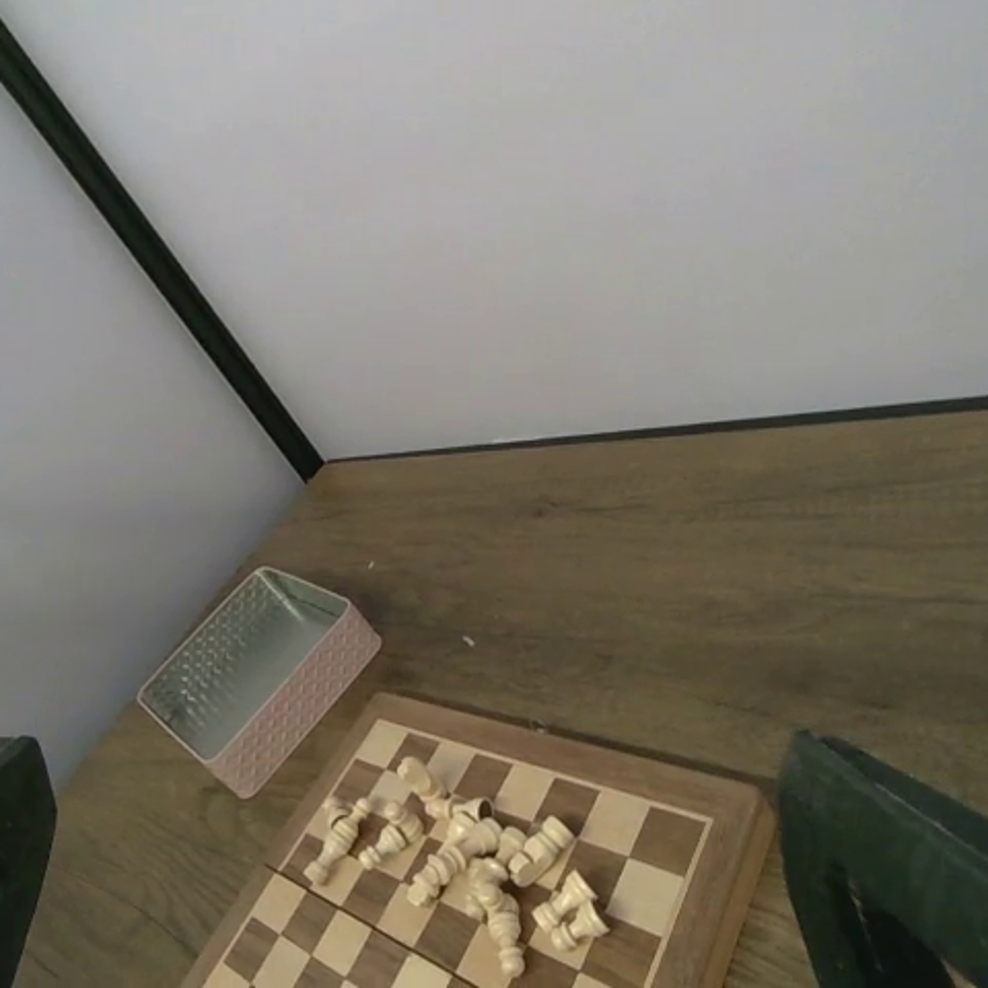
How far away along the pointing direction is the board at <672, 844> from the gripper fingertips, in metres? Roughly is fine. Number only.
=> 0.22
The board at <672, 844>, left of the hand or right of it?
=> right
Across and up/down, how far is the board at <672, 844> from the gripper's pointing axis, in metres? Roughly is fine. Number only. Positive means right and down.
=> 0.13, 0.26
